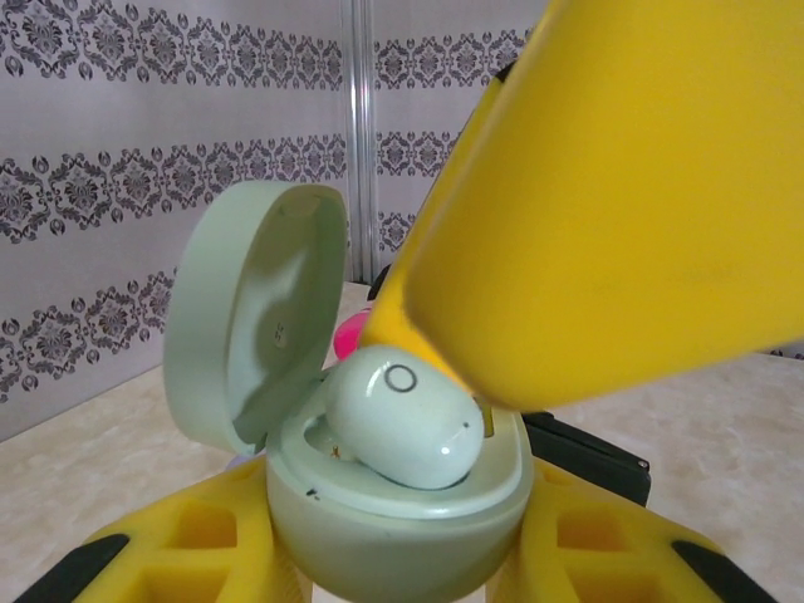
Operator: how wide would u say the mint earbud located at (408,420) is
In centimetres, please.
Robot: 1.4 centimetres
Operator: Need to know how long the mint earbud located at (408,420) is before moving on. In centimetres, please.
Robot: 2.1 centimetres
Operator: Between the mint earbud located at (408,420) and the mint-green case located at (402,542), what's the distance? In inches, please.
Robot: 0.5 inches
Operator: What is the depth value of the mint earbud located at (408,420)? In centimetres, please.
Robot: 5.8 centimetres
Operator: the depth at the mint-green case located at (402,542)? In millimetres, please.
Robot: 56 millimetres
